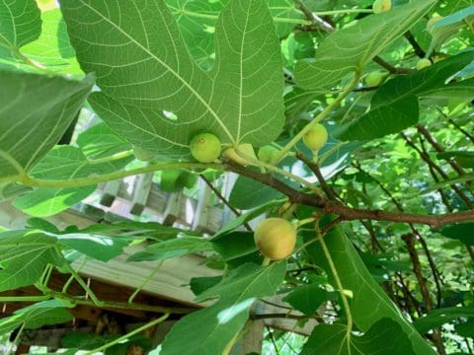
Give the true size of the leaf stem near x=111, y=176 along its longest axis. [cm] 15.5 cm.
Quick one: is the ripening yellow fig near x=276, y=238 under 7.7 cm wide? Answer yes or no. Yes.
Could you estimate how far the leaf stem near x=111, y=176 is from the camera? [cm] 55.6 cm.
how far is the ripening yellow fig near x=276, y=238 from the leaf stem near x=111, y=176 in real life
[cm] 14.0 cm.
